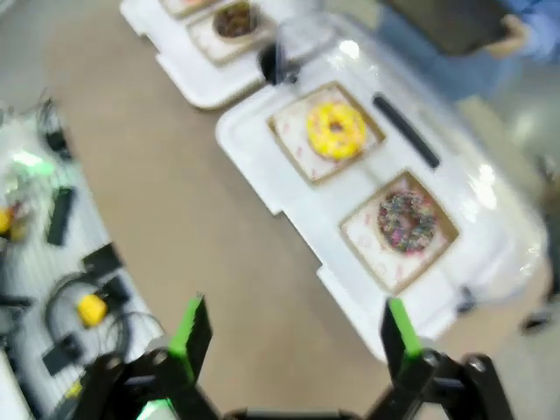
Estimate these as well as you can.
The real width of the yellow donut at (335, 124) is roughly 90 mm.
